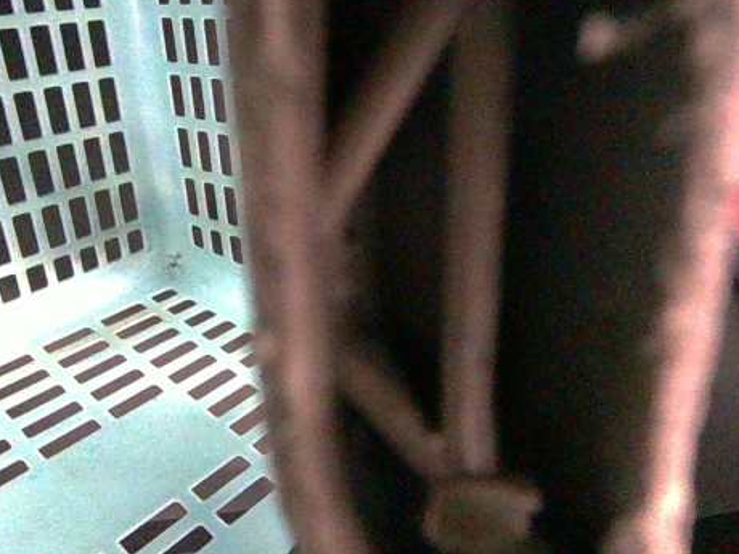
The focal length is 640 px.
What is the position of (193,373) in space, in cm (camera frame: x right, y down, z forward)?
(-7.5, 4.1, 27.7)

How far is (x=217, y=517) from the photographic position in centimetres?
21.7

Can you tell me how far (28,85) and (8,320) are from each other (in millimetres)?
103

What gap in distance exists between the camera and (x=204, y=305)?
12.39 inches

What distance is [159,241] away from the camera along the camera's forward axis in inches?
13.01

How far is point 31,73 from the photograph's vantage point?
26.5cm

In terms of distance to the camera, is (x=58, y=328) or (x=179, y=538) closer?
(x=179, y=538)

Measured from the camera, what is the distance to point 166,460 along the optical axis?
0.784ft

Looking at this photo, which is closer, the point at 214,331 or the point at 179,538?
the point at 179,538

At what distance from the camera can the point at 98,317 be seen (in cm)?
31.1

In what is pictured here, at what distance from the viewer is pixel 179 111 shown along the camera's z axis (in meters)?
0.294

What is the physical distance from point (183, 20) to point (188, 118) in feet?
0.143

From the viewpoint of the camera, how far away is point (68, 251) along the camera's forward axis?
0.987ft

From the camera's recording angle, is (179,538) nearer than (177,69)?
Yes

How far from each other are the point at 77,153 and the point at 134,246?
0.055 m

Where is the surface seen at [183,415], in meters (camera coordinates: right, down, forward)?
(-0.074, 0.055, 0.257)

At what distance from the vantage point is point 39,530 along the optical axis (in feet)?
0.706

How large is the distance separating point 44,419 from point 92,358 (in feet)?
0.121

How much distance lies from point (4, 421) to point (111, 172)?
0.120 m

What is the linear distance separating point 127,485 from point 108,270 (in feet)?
0.408

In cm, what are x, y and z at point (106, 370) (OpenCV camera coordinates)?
(-11.4, 4.0, 28.0)
